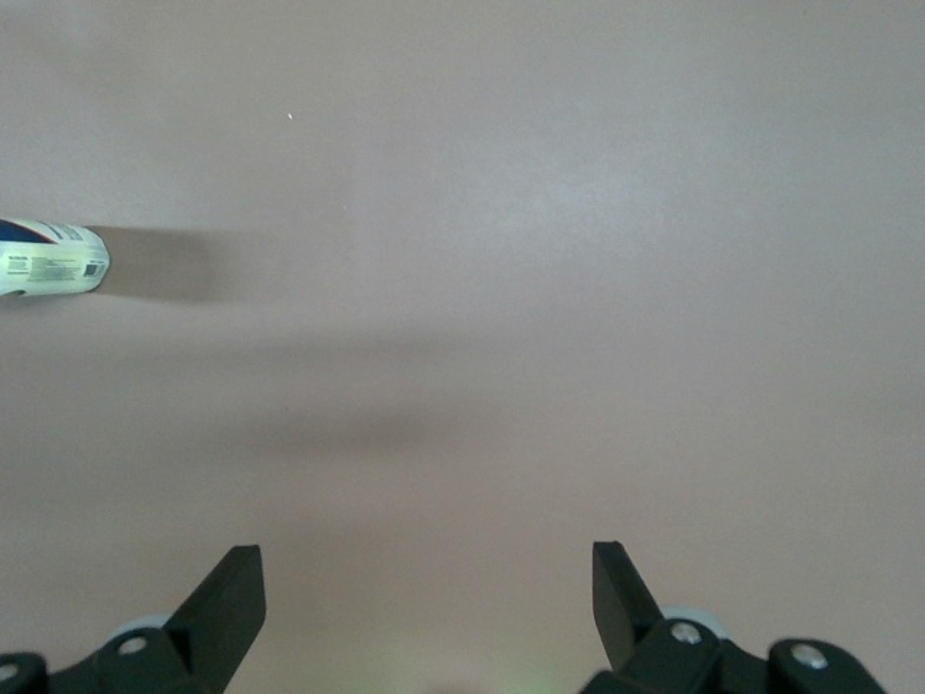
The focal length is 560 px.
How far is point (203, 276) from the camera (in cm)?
62.1
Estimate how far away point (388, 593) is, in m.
0.680
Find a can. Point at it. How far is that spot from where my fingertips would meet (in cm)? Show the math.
Where the fingertips would meet: at (429, 553), depth ≈ 16.4 cm
Can: at (46, 259), depth ≈ 52.1 cm
Forward = object depth − fingertip depth = 52.1 − 16.4 = 35.7 cm
Right of the fingertips ≈ -38.3 cm
Down from the fingertips ≈ -14.4 cm
Total distance = √(forward² + right² + down²) = √(35.7² + (-38.3)² + (-14.4)²) = 54.3 cm
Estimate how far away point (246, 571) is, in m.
0.145
